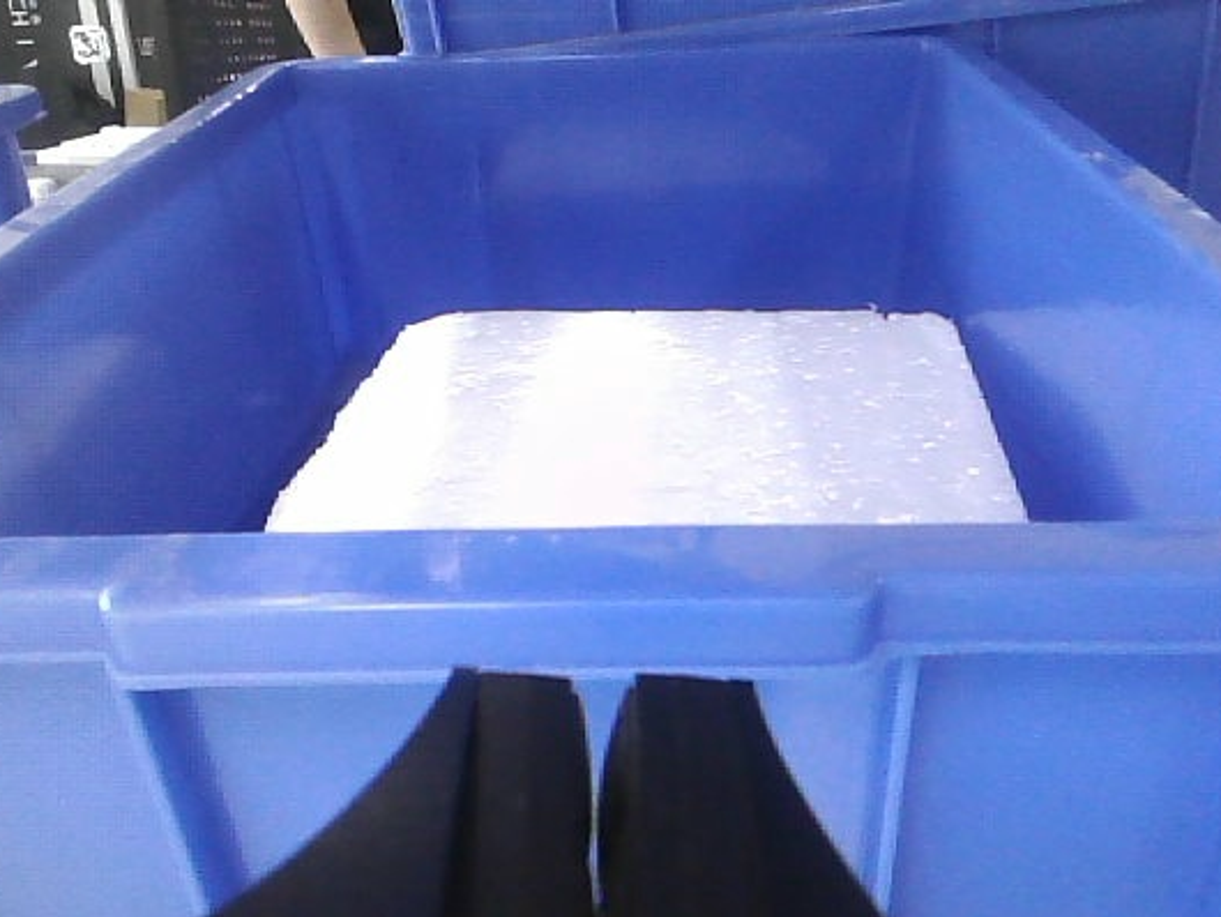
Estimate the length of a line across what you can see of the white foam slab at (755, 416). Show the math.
Actual size: about 23.8 cm
Opposite edges: (336, 422), (990, 414)
Size in pixels = sqrt((990 - 336)^2 + (422 - 414)^2) = 654 px
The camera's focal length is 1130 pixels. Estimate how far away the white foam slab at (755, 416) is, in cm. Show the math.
Depth = focal length * actual size / size in pixels = 1130 * 23.8 / 654 = 41.1 cm
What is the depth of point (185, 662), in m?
0.183
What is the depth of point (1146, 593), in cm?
17.2
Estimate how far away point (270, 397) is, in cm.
52.7
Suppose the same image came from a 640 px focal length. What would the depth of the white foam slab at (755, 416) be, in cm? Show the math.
Depth = focal length * actual size / size in pixels = 640 * 23.8 / 654 = 23.3 cm
